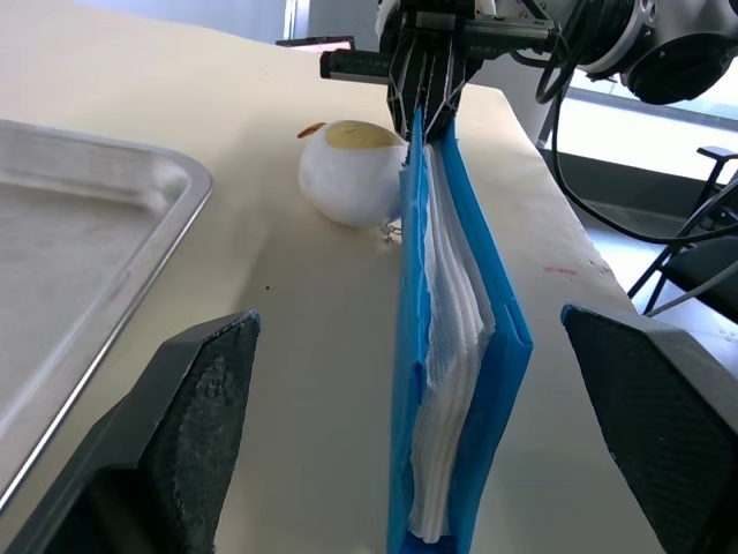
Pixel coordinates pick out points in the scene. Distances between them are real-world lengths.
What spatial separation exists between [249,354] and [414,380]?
1.39 inches

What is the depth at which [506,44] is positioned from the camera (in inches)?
8.80

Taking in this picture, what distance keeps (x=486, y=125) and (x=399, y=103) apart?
33.6cm

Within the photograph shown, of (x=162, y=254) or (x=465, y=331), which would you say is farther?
(x=162, y=254)

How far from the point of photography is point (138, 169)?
0.252 meters

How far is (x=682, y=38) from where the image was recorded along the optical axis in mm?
298

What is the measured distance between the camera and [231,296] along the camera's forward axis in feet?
0.674

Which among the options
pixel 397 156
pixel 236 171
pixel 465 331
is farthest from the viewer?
pixel 236 171

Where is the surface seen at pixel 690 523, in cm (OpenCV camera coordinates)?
(4.6, 3.5, 6.4)

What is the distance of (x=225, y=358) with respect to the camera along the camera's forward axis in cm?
8.1

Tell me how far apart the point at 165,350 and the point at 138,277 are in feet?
0.352

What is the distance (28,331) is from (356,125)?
18.9cm

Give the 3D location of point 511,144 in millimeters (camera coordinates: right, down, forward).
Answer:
(143, -133, 457)

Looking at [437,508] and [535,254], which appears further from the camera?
[535,254]

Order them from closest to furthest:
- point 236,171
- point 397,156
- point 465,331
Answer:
point 465,331, point 397,156, point 236,171

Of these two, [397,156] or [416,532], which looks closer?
[416,532]

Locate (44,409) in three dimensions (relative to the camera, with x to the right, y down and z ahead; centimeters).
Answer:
(-8.7, 3.5, 12.0)

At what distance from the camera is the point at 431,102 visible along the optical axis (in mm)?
198

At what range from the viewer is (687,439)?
2.52 inches

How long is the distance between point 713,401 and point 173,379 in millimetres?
75

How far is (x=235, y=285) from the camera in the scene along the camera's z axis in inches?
8.34

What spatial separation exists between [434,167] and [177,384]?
13.7 cm

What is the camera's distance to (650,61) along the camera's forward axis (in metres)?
0.313
